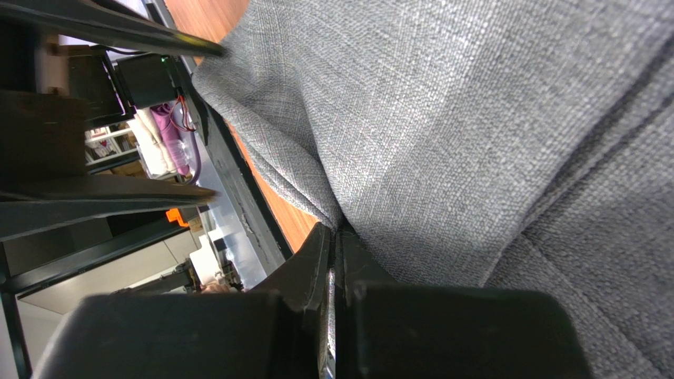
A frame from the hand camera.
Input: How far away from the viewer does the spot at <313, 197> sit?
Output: roughly 13.4 cm
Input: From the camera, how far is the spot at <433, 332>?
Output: roughly 3.1 cm
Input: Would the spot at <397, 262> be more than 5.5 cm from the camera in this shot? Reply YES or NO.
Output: YES
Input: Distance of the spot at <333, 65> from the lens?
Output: roughly 11.3 cm
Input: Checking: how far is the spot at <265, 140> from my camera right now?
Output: roughly 13.6 cm
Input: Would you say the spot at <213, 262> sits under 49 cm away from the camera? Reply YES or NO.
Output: NO
